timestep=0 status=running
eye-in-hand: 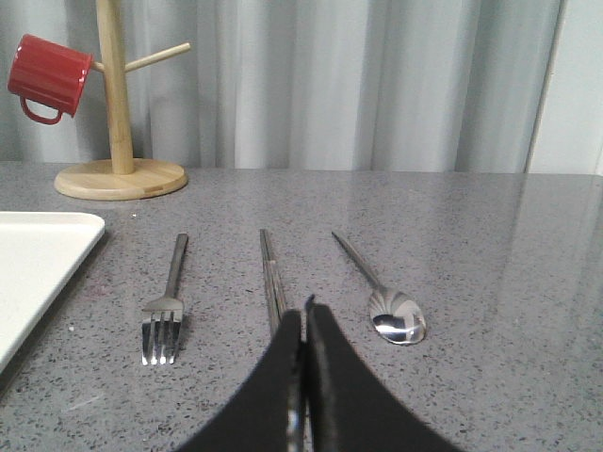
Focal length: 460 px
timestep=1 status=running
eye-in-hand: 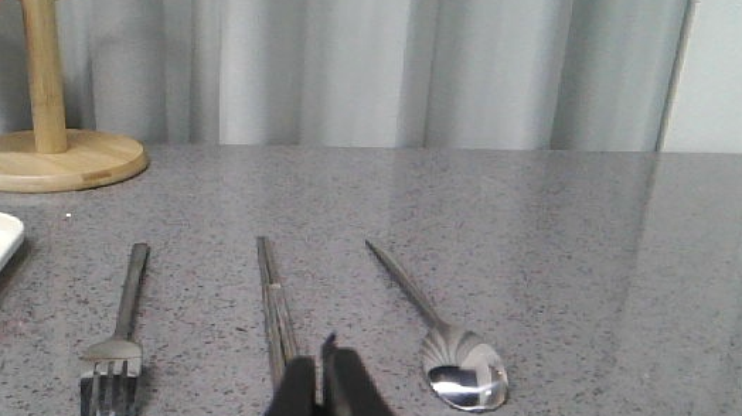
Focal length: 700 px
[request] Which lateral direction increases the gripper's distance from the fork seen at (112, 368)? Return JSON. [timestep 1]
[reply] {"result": "right"}
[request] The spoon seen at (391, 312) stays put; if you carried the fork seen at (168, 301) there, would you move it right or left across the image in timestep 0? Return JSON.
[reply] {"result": "right"}
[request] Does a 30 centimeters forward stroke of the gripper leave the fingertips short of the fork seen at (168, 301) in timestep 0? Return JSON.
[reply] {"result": false}
